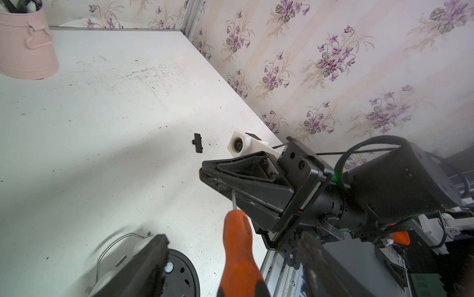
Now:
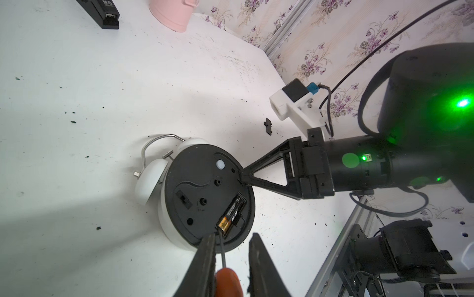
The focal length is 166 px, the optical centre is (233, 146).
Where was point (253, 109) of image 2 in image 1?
[177, 130]
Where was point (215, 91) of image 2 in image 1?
[122, 139]
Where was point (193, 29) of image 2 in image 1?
[71, 58]
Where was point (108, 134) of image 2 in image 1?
out of view
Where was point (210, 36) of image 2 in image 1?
[100, 53]
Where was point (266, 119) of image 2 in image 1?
[195, 135]
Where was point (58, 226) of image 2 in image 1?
out of view
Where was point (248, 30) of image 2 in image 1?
[152, 14]
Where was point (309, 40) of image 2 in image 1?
[226, 9]
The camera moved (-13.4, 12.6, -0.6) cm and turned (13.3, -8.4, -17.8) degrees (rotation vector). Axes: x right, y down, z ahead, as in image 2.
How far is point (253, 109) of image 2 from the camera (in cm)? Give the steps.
In image 1: (177, 130)
Lens distortion: small
Corrected for the turn = (177, 130) rotated by (-13.3, 8.4, 17.8) degrees = (204, 156)
Parallax in x = 204 - 253 = -49 px
Pixels from centre = 204 - 233 = -29 px
Depth = (focal length * move right - pixels from centre * move ahead) / parallax = (166 * (-13.4) - (-29) * (-0.6)) / (-49) = (-2224.4 - 17.4) / (-49) = -2241.8 / (-49) = 45.8 cm
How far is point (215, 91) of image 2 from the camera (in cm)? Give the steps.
In image 1: (122, 139)
Lens distortion: small
Corrected for the turn = (122, 139) rotated by (-13.3, 8.4, 17.8) degrees = (155, 149)
Parallax in x = 155 - 215 = -60 px
Pixels from centre = 155 - 233 = -78 px
Depth = (focal length * move right - pixels from centre * move ahead) / parallax = (166 * (-13.4) - (-78) * (-0.6)) / (-60) = (-2224.4 - 46.8) / (-60) = -2271.2 / (-60) = 37.9 cm
